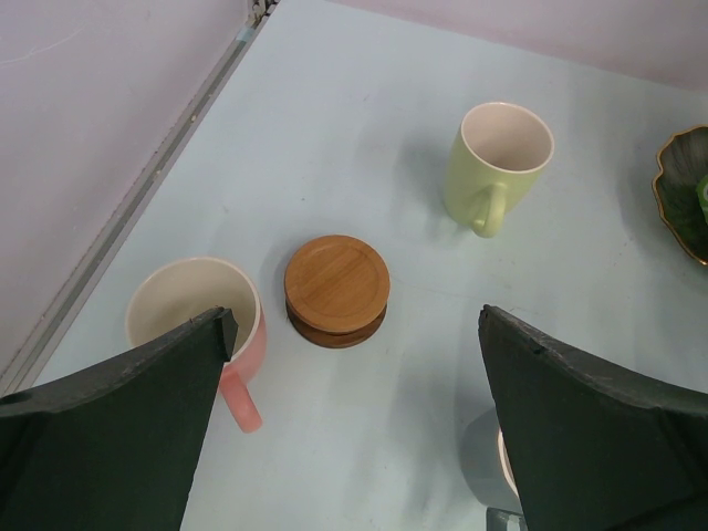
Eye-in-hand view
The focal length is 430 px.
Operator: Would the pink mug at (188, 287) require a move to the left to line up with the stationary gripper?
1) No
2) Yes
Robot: 1
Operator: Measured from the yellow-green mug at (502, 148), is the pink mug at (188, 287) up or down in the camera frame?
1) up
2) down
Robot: 2
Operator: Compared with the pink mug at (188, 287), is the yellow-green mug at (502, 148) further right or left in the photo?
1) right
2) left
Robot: 1
